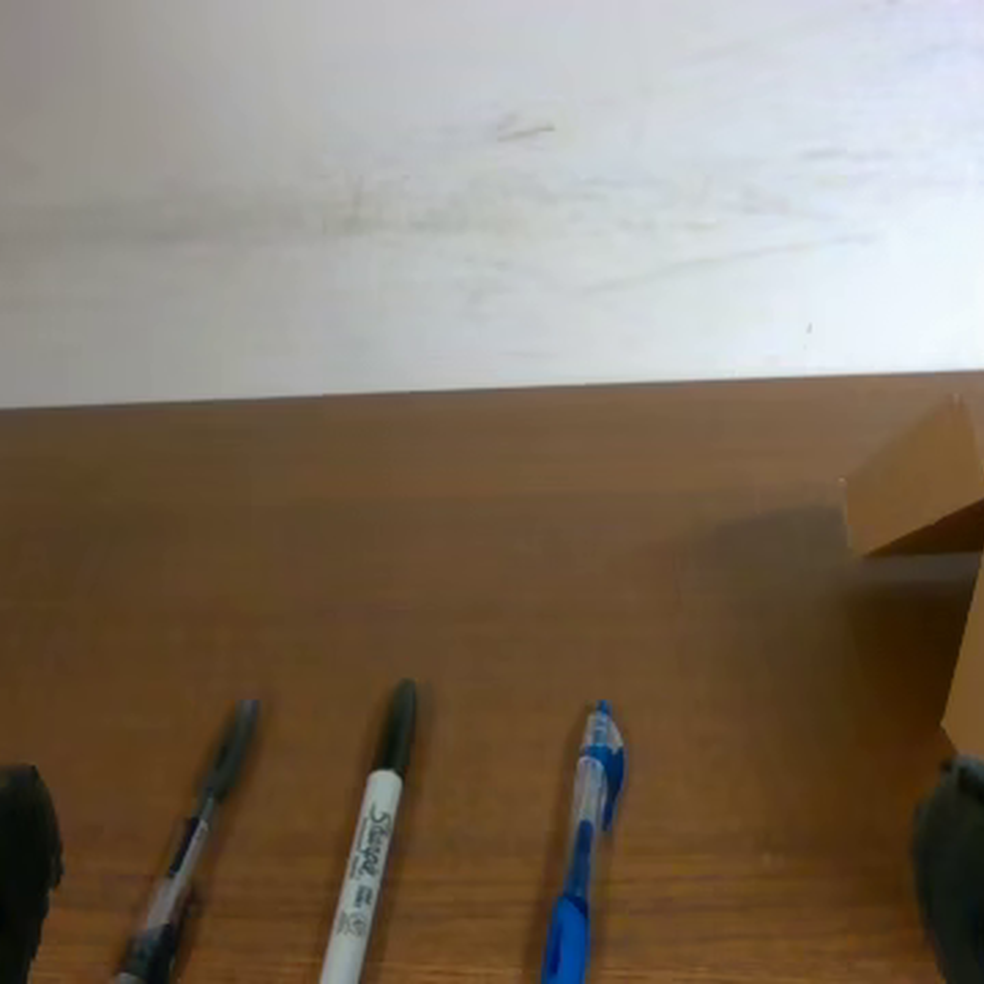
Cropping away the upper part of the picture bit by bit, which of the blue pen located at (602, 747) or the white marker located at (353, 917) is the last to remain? the white marker
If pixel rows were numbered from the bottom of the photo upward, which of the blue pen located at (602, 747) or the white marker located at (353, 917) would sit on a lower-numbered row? the white marker
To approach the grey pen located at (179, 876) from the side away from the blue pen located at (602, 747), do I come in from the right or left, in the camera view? left
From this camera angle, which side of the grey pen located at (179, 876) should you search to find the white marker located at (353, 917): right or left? right
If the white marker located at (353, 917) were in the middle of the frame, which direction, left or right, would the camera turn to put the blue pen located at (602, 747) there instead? right
